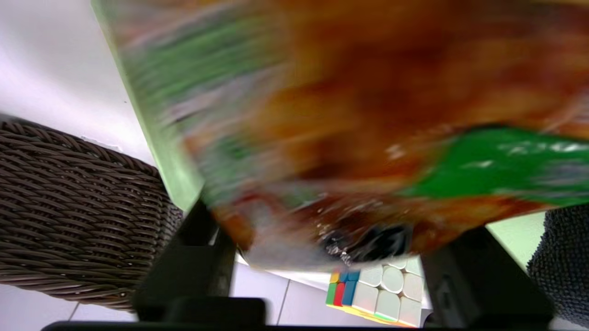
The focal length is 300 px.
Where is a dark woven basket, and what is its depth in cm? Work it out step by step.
Position in the image: (90, 217)
Opposite edges: (58, 297), (97, 145)
Size in pixels = √((97 - 58)² + (297 - 145)²) = 157 px
Physical size ≈ 11.1 cm
Distance from the camera = focal length · physical size / size in pixels = 300 · 11.1 / 157 = 21.2 cm
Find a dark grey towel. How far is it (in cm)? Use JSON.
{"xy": [559, 262], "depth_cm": 9.4}
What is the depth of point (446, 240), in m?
0.083
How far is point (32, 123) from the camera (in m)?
0.232
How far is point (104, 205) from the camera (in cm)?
21.1
